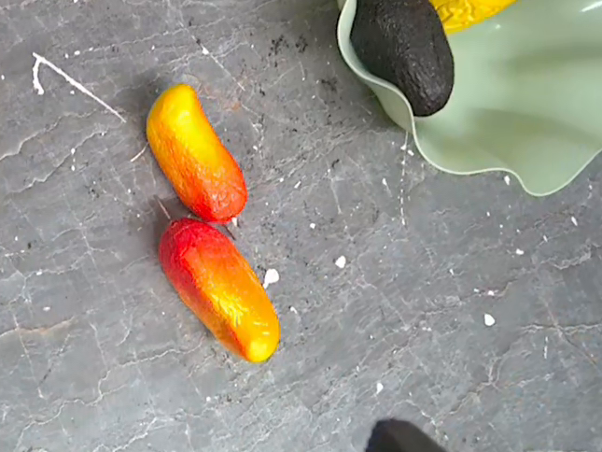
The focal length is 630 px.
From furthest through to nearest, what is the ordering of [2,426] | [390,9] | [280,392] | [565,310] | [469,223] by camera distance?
[565,310]
[469,223]
[390,9]
[280,392]
[2,426]

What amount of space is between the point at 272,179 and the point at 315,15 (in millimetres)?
122

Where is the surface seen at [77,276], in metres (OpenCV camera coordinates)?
(-0.124, 0.029, 0.346)

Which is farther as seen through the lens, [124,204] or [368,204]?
[368,204]

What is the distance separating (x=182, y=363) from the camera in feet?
1.234

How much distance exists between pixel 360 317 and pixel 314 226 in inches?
2.30

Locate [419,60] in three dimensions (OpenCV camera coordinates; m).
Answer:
(0.070, -0.101, 0.445)

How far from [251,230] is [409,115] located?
11.4 cm

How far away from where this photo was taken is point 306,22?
1.504 feet

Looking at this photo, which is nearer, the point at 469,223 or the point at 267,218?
the point at 267,218

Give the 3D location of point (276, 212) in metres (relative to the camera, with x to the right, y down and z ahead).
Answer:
(-0.018, -0.009, 0.425)

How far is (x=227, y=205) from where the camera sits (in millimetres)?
373

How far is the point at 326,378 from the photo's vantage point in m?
0.427

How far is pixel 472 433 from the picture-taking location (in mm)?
479

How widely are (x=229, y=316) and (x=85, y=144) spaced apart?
122 mm

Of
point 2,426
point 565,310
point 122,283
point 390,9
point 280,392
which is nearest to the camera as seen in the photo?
point 2,426

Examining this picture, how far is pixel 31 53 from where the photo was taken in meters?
0.345

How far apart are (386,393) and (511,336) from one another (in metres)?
0.106

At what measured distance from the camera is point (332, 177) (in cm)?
45.1

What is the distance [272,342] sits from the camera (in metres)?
0.367

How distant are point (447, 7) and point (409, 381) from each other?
0.757 ft

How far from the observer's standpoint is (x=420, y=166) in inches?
19.35
